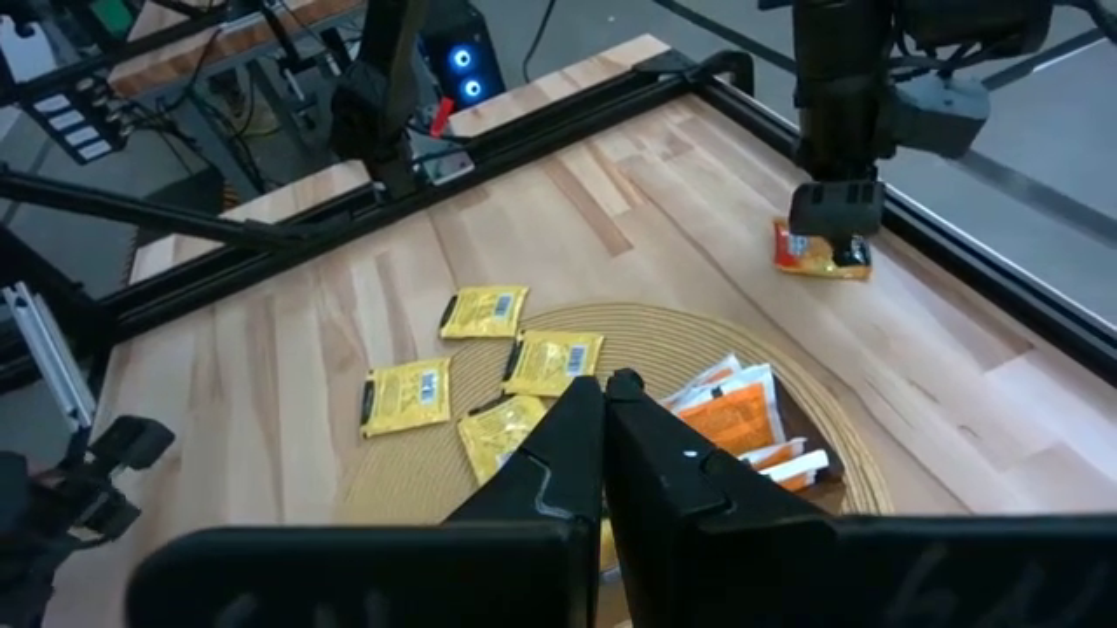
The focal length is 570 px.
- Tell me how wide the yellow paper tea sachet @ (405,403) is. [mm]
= 74
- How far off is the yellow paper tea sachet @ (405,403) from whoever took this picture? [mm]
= 463
